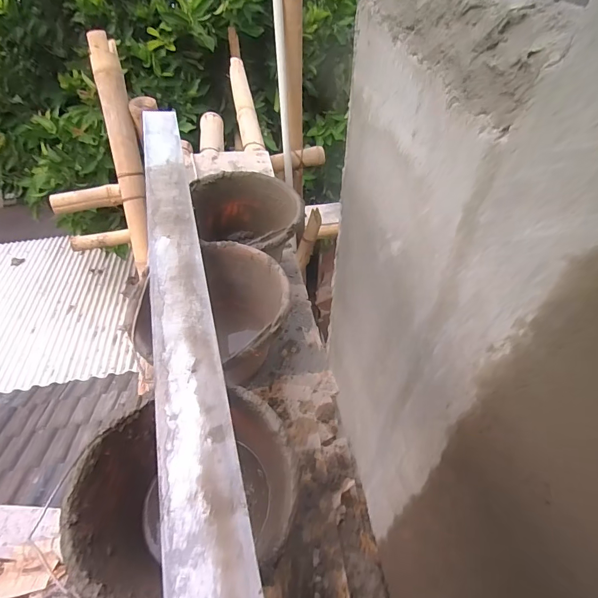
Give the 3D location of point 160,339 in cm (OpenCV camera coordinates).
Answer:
(-16.9, 4.9, 47.2)

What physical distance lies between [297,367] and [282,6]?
993mm

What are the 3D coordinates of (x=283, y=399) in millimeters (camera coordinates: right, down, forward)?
(-24, 162, 621)

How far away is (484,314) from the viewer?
0.665 metres

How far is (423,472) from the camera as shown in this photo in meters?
1.074

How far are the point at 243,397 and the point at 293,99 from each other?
1.059 metres

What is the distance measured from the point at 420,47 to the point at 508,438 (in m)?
0.751

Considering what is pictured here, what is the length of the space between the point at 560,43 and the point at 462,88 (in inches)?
7.73

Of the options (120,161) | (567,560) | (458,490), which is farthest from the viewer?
(120,161)

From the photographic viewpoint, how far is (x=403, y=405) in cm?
115.2

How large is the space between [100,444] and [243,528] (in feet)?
0.676

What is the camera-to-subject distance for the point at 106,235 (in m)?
2.203

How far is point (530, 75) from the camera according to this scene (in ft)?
1.630

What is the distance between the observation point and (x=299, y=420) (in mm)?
603

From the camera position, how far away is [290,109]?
1.222m

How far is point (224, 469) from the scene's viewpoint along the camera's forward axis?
376 millimetres

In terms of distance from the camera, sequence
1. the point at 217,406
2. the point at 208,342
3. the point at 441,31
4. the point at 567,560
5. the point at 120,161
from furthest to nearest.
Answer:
the point at 120,161 > the point at 441,31 > the point at 567,560 > the point at 208,342 > the point at 217,406

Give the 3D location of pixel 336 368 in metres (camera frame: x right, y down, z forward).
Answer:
(0.203, 0.376, 2.091)

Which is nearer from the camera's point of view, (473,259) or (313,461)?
(313,461)

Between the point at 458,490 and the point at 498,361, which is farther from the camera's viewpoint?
the point at 458,490

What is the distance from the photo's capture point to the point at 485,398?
0.699 meters

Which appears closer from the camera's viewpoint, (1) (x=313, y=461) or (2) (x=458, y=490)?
(1) (x=313, y=461)

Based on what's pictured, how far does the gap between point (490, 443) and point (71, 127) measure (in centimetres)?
269.0
